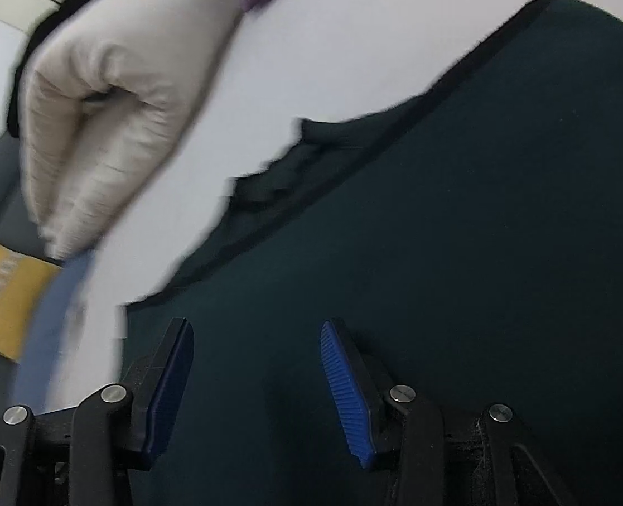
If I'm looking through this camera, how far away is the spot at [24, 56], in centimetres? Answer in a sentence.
The spot at [24, 56] has a depth from the camera of 49.1 cm.
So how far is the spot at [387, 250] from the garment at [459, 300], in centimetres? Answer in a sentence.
Measured in 3D, the distance from the spot at [387, 250] to the garment at [459, 300] is 4.4 cm.
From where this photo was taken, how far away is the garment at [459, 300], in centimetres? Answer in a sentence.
From the viewpoint of this photo, the garment at [459, 300] is 12.2 cm away.
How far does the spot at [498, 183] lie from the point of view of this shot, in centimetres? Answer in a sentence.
In this image, the depth of the spot at [498, 183] is roughly 12.6 cm.
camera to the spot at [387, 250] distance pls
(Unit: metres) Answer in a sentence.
The depth of the spot at [387, 250] is 0.155 m.
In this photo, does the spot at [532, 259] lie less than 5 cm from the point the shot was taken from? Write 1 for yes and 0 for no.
0
